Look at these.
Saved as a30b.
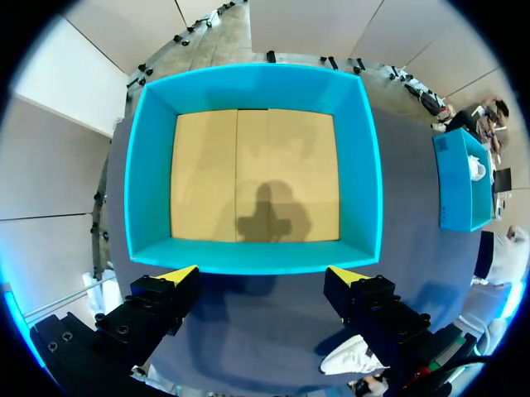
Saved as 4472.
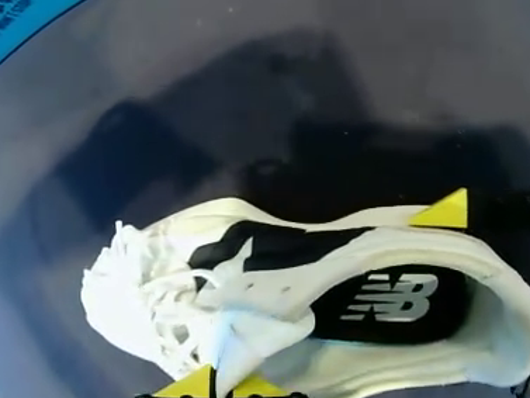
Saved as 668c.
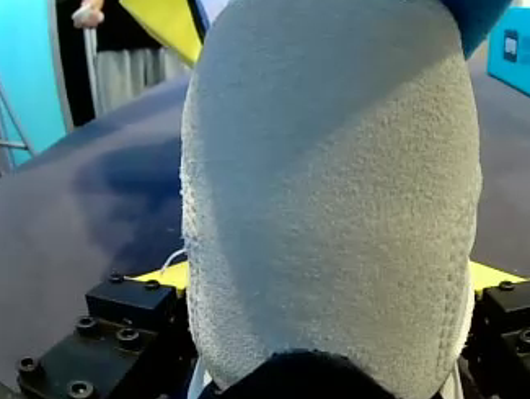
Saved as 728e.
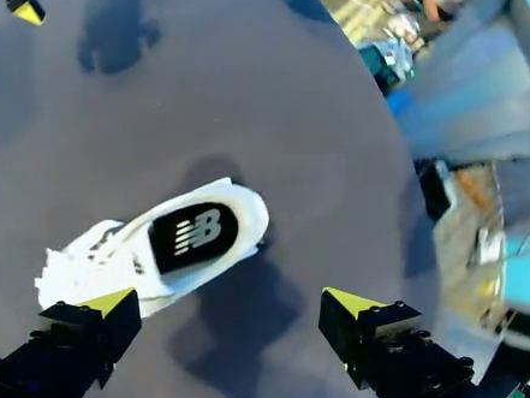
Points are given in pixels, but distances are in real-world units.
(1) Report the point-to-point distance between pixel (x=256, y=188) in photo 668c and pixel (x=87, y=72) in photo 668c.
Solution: 268.1 centimetres
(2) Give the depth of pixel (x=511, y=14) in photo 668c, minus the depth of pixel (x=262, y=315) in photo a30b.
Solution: 5.7 centimetres
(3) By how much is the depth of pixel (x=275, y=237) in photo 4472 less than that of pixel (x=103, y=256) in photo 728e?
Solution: 3.5 centimetres
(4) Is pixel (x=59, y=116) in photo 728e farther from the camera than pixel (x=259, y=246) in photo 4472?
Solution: Yes
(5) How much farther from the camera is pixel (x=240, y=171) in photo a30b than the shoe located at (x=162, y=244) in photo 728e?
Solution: 9.7 centimetres
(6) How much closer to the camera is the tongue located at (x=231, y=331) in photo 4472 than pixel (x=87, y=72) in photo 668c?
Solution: 210.7 centimetres
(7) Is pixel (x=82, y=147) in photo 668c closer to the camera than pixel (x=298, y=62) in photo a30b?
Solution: Yes
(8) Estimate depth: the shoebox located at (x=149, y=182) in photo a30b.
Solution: 26.1 centimetres
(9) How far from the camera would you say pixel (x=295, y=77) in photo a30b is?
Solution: 22.8 centimetres
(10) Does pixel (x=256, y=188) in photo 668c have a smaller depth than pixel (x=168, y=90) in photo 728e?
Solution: Yes
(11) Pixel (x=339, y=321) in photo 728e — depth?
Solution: 9.3 centimetres
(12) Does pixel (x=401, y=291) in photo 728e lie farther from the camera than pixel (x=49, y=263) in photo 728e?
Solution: Yes
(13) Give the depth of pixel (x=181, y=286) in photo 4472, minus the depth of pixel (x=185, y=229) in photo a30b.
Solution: -19.6 centimetres
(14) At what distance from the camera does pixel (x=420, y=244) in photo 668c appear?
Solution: 5.6 centimetres
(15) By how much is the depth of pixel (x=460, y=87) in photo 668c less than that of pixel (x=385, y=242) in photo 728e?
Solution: 27.2 centimetres
